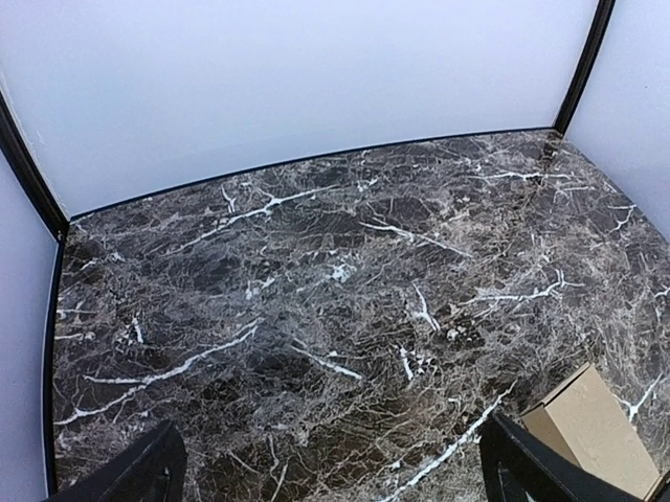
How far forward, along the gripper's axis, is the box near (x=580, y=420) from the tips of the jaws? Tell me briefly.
Something like 12.2 centimetres.
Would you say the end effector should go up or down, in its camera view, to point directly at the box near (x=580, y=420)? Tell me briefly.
Direction: down.
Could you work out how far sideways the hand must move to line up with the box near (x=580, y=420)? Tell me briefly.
For the box near (x=580, y=420): 26.0 centimetres right.
